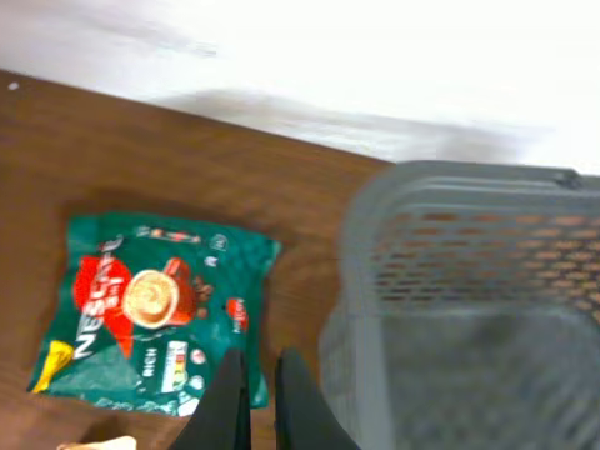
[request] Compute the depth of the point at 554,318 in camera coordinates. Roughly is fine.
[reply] 522 mm
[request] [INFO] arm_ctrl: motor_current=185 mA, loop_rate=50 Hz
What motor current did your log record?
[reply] 185 mA
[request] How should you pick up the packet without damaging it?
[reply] Grip it gently, without puncturing it
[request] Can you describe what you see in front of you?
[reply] A green packet with a picture of a coffee cup lies on a brown wooden-looking surface beside a grey basket, with a white area behind them and dark gripper tips at the bottom edge.
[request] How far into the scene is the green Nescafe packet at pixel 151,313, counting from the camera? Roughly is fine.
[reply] 391 mm
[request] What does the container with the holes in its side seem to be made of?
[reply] Grey plastic
